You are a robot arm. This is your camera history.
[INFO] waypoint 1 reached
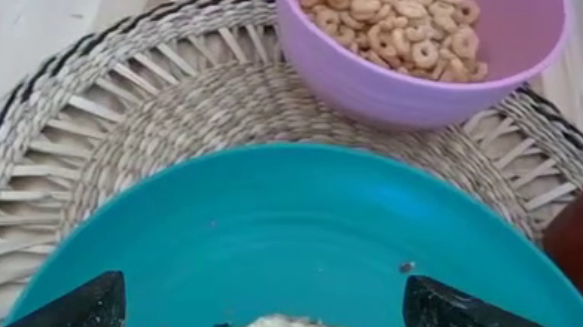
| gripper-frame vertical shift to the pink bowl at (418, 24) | Up: 2.3 inches |
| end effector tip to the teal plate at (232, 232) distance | 5.0 inches |
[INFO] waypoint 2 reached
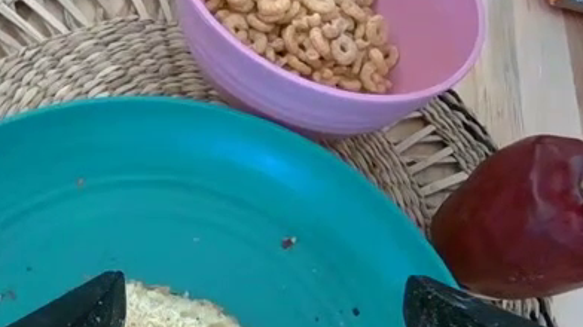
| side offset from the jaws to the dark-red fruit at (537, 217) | Right: 4.2 inches |
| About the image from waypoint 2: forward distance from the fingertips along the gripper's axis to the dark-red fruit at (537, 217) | 2.8 inches |
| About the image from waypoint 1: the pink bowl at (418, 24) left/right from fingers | Right: 3.9 inches |
